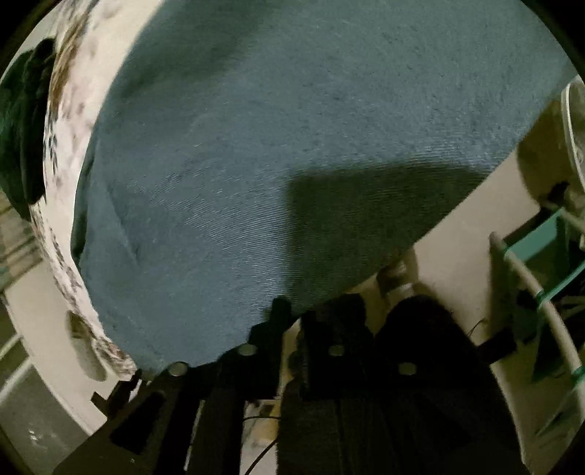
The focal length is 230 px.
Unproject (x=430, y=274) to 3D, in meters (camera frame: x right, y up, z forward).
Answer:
(0.474, -0.088, 0.655)

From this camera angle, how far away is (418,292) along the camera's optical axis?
0.694m

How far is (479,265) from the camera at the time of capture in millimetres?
569

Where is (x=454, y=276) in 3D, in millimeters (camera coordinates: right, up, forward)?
(562, -93, 622)

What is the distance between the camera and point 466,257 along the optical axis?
582 mm

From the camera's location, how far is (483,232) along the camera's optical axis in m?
0.529

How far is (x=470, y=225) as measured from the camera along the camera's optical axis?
0.542 meters

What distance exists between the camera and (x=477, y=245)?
552mm

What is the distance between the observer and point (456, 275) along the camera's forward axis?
61.8 centimetres

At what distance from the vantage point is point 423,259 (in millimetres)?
646

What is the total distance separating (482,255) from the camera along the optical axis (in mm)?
554

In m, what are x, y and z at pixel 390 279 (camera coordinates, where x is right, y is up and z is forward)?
(0.344, -0.104, 0.718)
